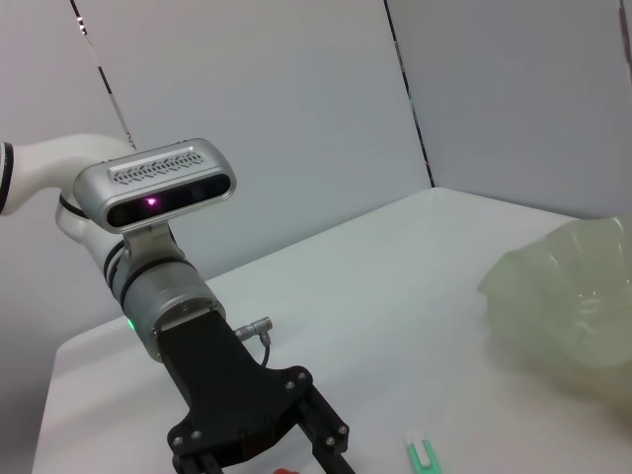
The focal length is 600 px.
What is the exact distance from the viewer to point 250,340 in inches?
24.86

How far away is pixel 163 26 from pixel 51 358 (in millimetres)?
473

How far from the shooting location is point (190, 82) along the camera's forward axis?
0.81 m

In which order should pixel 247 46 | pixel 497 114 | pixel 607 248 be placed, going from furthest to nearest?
pixel 247 46 → pixel 497 114 → pixel 607 248

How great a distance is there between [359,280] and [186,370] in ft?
1.22

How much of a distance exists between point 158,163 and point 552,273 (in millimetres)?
329

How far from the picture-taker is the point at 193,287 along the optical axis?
389 millimetres

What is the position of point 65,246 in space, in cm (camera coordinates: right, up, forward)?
(-34.5, -1.1, 81.0)

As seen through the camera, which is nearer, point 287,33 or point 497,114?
point 497,114

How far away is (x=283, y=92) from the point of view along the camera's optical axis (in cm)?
85.5

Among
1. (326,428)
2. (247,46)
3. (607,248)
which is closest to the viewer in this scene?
(326,428)

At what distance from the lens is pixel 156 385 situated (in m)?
0.60

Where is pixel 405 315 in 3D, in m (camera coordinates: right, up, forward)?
(0.080, -0.075, 0.579)

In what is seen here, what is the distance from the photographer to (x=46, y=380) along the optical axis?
82.6 centimetres

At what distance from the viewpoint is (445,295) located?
0.59 metres

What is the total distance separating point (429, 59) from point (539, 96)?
21.5 centimetres

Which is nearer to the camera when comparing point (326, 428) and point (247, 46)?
point (326, 428)

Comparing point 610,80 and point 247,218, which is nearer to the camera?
point 610,80

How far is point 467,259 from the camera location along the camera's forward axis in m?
0.66

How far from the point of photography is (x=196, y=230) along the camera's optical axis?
2.839 feet

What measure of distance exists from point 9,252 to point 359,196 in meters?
0.49

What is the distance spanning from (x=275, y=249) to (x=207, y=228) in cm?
10.6

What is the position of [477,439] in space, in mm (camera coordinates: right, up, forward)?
(100, -131, 391)
